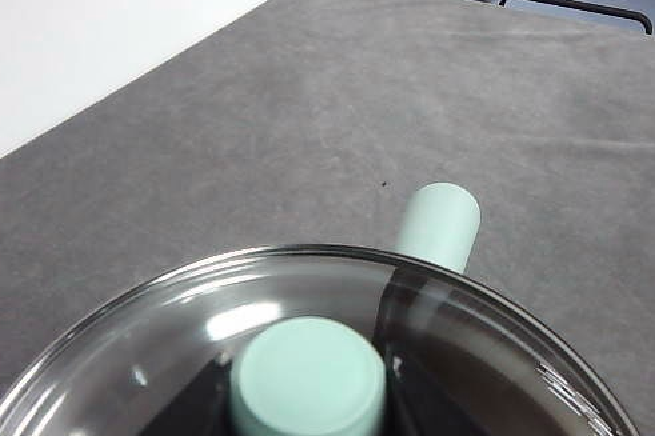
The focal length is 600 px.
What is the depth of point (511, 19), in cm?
68.6
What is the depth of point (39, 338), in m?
0.360
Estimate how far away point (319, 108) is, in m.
0.551
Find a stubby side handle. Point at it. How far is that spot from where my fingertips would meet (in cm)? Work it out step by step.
Where the fingertips would meet: pixel (313, 368), depth ≈ 12.3 cm
Stubby side handle: pixel (439, 224), depth ≈ 24.8 cm
Ahead = object depth - fingertip depth = 24.8 - 12.3 = 12.5 cm
Right of the fingertips ≈ 5.3 cm
Down from the fingertips ≈ -2.9 cm
Distance = √(ahead² + right² + down²) = √(12.5² + 5.3² + (-2.9)²) = 13.9 cm
